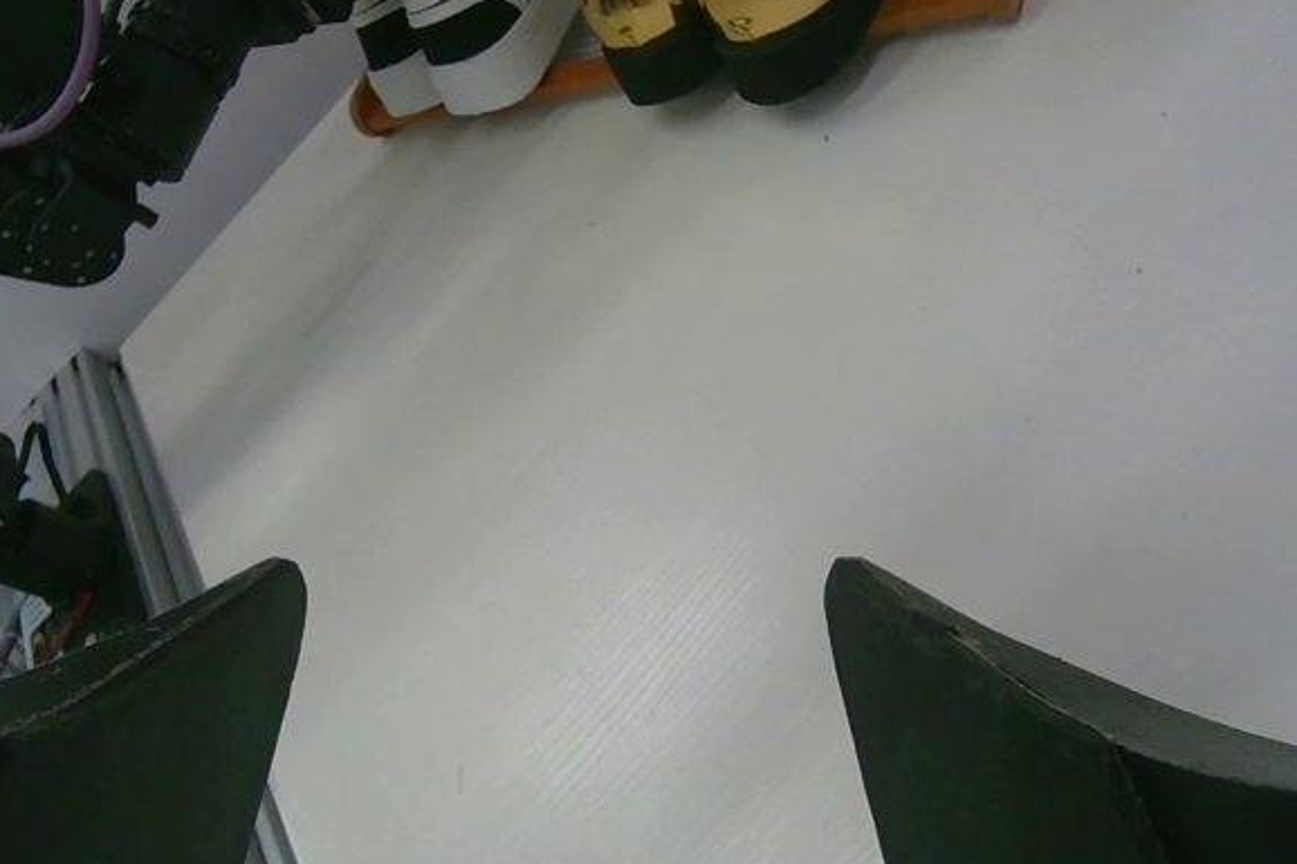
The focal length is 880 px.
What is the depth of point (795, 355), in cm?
41.3
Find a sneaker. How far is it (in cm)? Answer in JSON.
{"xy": [488, 25], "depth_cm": 55.0}
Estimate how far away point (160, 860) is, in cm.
9.8
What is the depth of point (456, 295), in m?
0.57
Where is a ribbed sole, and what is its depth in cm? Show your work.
Position in the image: (663, 70)
Edges: (657, 39), (680, 95)
Size in the image = √((680 - 657)² + (95 - 39)²) = 61 px
Real size ≈ 3.2 cm
Distance from the camera = focal length × real size / size in the image = 880 × 3.2 / 61 = 46.2 cm
